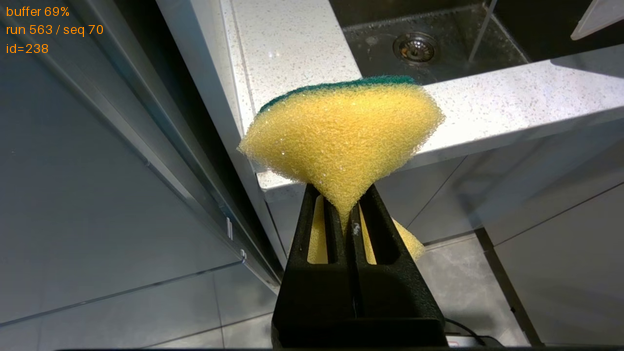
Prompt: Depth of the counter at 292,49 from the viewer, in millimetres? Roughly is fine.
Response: ~445 millimetres

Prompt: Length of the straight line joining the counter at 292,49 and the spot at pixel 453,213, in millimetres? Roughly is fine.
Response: ~562 millimetres

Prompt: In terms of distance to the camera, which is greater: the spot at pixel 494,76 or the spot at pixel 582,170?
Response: The spot at pixel 582,170

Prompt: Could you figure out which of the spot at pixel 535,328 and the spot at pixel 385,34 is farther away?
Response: The spot at pixel 535,328

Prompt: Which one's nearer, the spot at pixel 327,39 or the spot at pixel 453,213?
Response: The spot at pixel 327,39

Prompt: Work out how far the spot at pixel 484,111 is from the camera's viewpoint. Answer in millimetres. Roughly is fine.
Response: ~393 millimetres

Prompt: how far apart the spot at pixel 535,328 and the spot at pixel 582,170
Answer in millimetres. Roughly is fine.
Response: ~571 millimetres

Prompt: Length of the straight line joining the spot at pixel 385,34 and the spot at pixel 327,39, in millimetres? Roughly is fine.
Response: ~372 millimetres

